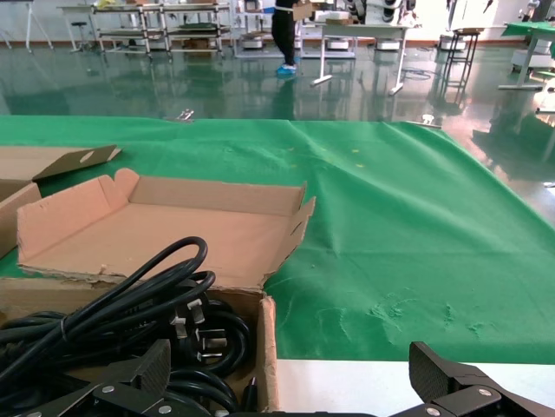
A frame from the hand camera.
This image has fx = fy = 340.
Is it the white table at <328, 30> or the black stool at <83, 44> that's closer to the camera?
the white table

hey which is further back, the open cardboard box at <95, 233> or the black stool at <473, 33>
the black stool

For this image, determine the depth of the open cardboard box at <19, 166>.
55.8 centimeters

